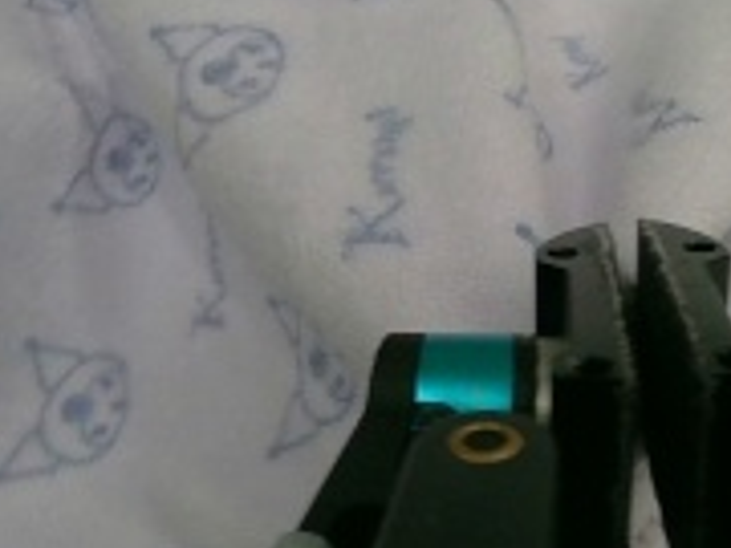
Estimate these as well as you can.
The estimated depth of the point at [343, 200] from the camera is 0.147 metres.
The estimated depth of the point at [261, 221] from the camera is 0.151 metres.
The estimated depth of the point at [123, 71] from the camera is 0.180 metres.
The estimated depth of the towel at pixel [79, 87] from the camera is 0.189 metres.
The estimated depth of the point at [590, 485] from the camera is 0.079 metres.
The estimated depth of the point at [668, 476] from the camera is 0.086 metres.
